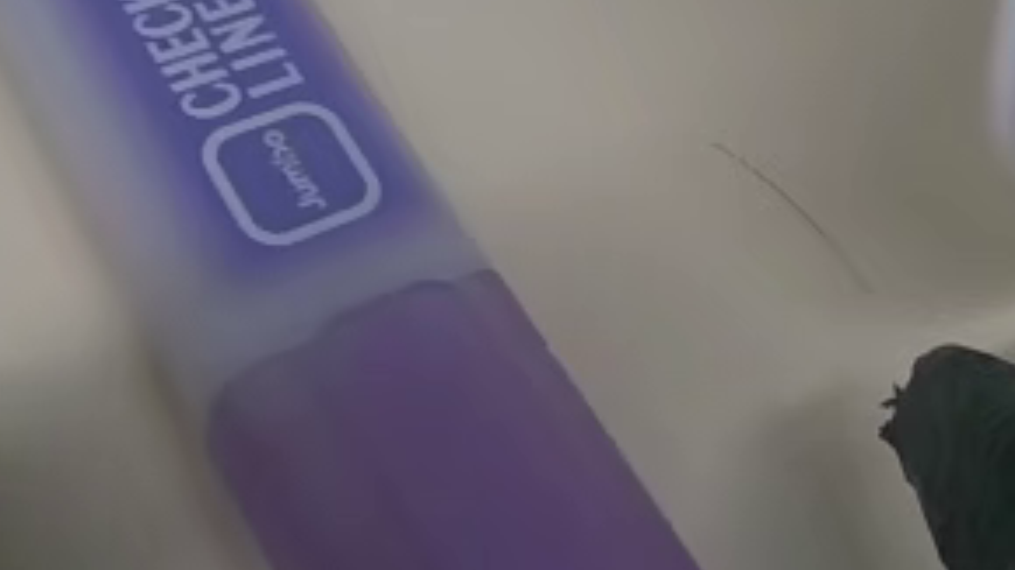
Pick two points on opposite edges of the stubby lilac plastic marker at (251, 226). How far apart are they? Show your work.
True span ≈ 2.5 cm
Edge pixels: (136, 296), (397, 139)
Span in the image = √((397 − 136)² + (296 − 139)²) = 305 px
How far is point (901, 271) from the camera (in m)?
0.129
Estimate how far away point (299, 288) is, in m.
0.106
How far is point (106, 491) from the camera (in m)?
0.108
